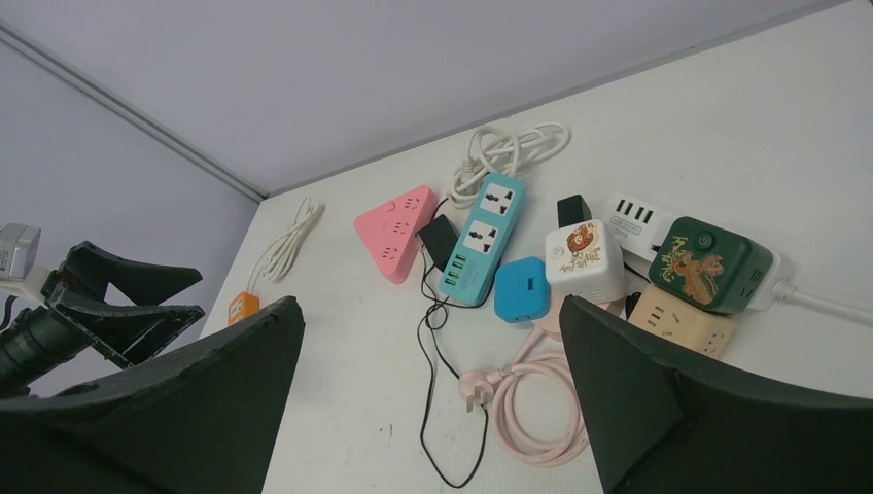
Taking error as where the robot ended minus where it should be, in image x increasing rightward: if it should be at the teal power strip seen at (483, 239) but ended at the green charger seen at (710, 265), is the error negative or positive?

Positive

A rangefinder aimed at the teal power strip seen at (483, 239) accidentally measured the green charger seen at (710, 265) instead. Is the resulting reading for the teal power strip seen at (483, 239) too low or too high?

Too low

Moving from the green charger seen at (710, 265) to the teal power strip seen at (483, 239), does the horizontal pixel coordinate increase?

No

